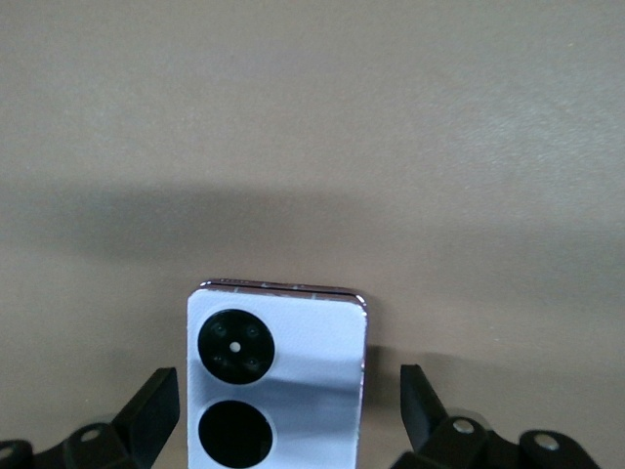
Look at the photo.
**How far to the side of the end effector does the phone located at column 278, row 386 lie?**
It comes to 0.3 cm to the left.

